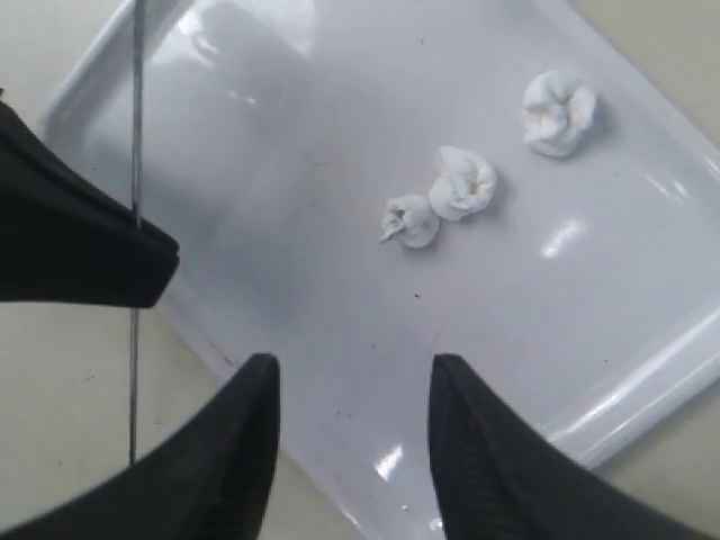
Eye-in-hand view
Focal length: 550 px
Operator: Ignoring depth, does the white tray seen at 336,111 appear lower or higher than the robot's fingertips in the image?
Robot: higher
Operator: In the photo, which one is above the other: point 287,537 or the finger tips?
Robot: the finger tips
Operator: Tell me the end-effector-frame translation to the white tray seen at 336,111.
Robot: left by 7 millimetres, up by 46 millimetres, forward by 121 millimetres
